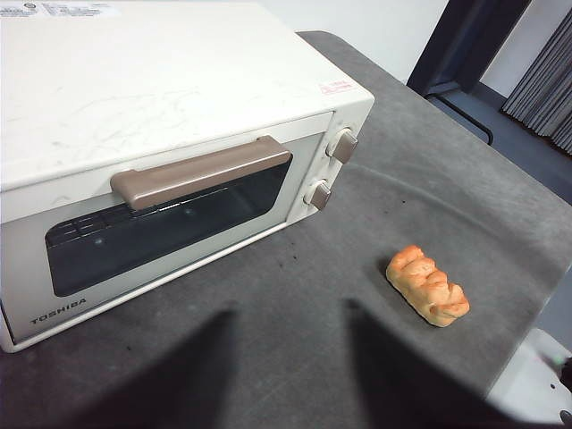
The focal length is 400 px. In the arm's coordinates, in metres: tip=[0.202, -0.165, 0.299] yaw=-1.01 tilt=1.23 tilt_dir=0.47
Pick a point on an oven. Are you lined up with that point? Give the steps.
Oven: at (179, 134)
Where the gripper would land if lowered vertically: below the picture
Gap right in the picture ≈ -0.067 m
Gap up in the picture ≈ 0.177 m
Picture right, in the arm's axes = (cos(yaw), sin(yaw)) = (cos(-1.01), sin(-1.01)) = (0.532, -0.847)
Picture up, in the arm's axes = (-sin(yaw), cos(yaw)) = (0.847, 0.532)
Move = gap right · picture right + gap up · picture up = -0.067 · (0.532, -0.847) + 0.177 · (0.847, 0.532) = (0.114, 0.151) m
New position = tip + move = (0.202, -0.165) + (0.114, 0.151) = (0.316, -0.014) m
Distance to move = √(0.114² + 0.151²) = 0.189 m
Lined up (within 0.02 m)? 0.189 ≥ 0.02, so no
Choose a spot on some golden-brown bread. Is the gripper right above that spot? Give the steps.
Golden-brown bread: at (427, 284)
Where the gripper would land if lowered vertically: below the picture
Gap right in the picture ≈ 0.231 m
Gap up in the picture ≈ 0.249 m
Picture right, in the arm's axes = (cos(yaw), sin(yaw)) = (cos(-1.01), sin(-1.01)) = (0.532, -0.847)
Picture up, in the arm's axes = (-sin(yaw), cos(yaw)) = (0.847, 0.532)
Move = gap right · picture right + gap up · picture up = 0.231 · (0.532, -0.847) + 0.249 · (0.847, 0.532) = (0.334, -0.063) m
New position = tip + move = (0.202, -0.165) + (0.334, -0.063) = (0.536, -0.228) m
Distance to move = √(0.334² + (-0.063)²) = 0.340 m
Lined up (within 0.02 m)? 0.340 ≥ 0.02, so no
